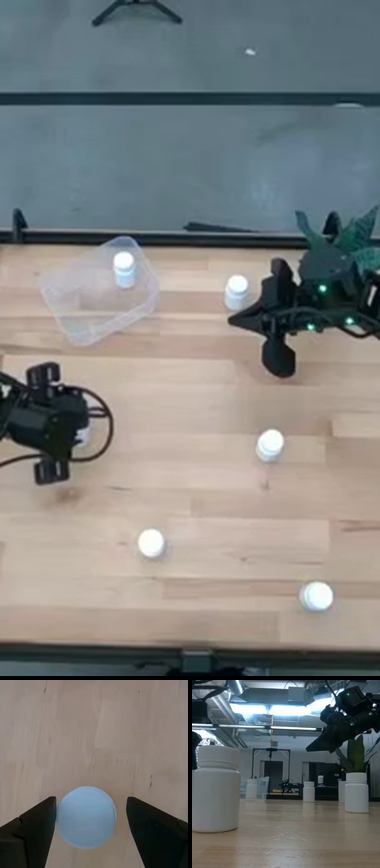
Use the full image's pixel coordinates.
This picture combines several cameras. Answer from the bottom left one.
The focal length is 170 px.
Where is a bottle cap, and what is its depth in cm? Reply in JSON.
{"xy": [86, 817], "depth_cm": 10.5}
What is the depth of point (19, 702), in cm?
19.3
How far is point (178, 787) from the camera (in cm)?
15.7
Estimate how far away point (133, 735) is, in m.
0.17
